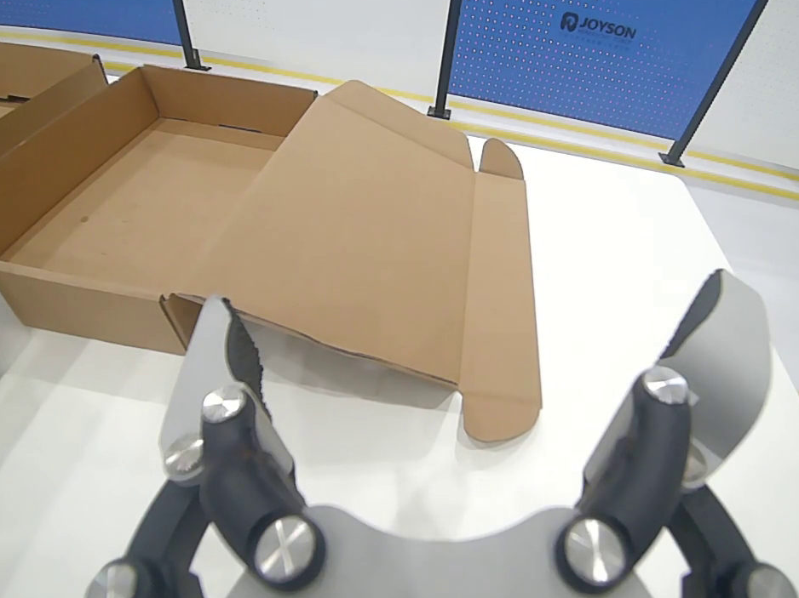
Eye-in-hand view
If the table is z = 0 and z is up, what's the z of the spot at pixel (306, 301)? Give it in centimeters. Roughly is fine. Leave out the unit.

5

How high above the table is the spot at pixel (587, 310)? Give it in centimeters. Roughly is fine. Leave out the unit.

0

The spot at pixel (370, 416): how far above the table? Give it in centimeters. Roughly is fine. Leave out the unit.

0

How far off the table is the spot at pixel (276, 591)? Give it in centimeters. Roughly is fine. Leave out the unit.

21

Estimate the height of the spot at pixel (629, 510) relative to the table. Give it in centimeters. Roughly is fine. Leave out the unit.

22

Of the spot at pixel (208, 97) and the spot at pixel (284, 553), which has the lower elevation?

spot at pixel (208, 97)

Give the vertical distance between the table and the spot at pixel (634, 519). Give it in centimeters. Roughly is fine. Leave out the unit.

22

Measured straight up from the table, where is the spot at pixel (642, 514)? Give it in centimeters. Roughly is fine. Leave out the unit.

22

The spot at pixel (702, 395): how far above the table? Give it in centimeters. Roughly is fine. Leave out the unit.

22

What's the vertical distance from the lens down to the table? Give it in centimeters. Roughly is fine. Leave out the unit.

28

